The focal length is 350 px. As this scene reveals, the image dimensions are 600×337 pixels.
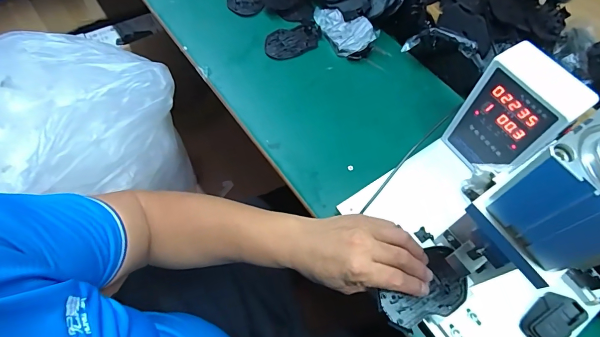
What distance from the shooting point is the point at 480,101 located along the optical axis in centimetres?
44.1

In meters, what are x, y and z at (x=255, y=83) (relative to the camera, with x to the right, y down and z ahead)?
(-0.077, -0.152, 0.632)

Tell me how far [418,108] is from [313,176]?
0.222m

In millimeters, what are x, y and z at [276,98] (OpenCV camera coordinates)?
(-40, -123, 620)

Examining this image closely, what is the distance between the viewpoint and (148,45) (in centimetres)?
120.5

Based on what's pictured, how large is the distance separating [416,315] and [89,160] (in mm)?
687

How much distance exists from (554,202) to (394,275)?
21.2 cm

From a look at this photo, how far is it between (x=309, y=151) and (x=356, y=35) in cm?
25.1

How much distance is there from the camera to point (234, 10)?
71.9 centimetres

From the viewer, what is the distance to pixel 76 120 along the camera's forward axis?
75.0 centimetres

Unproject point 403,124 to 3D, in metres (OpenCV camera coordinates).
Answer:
(0.177, -0.074, 0.584)

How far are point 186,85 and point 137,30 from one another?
23.8 cm

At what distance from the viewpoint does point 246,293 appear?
575 mm

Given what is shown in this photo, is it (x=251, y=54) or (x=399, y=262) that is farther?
(x=251, y=54)

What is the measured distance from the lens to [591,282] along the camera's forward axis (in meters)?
0.407

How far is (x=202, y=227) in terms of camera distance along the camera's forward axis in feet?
1.438

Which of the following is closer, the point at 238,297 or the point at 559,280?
the point at 559,280

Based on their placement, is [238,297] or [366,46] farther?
[366,46]

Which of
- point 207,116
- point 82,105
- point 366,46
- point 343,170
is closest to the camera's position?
point 343,170

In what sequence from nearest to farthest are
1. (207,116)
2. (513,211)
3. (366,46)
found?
(513,211) < (366,46) < (207,116)

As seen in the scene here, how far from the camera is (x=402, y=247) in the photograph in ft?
1.258

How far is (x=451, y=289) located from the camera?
1.316 feet

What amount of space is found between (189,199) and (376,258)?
24.9 centimetres
